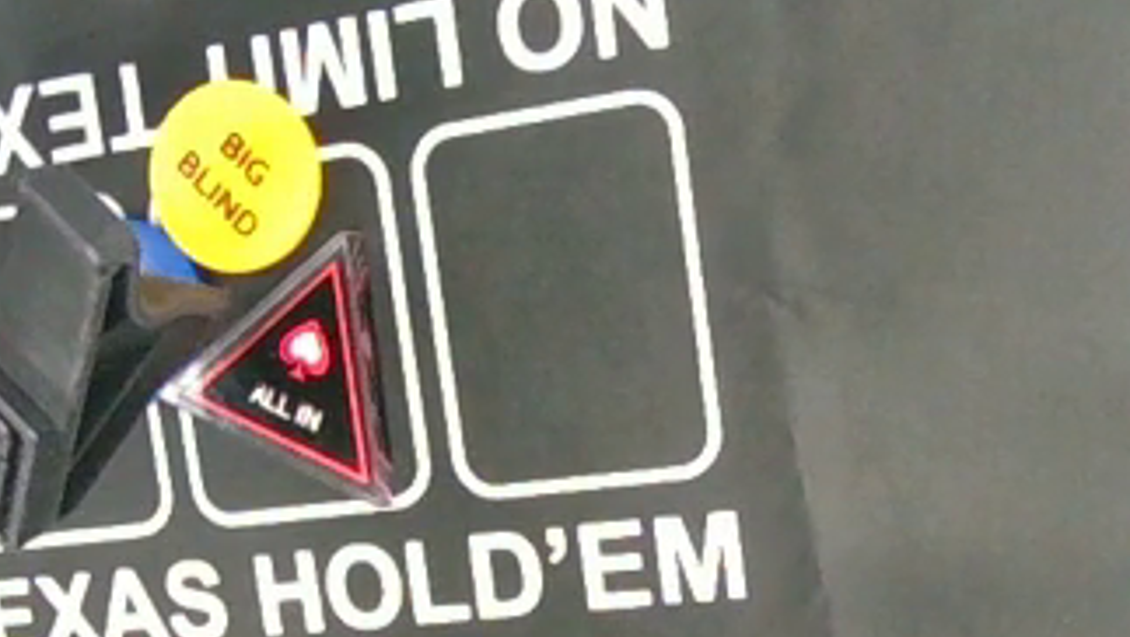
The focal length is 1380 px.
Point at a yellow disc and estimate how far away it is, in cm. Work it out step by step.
Position in the image: (232, 152)
Endpoints: (236, 82), (236, 271)
Size in pixels = 271 - 82 = 189 px
Actual size ≈ 4.9 cm
Depth = focal length · actual size / size in pixels = 1380 · 4.9 / 189 = 35.8 cm
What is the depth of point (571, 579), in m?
0.353
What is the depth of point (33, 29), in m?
0.369
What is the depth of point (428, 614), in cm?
36.4
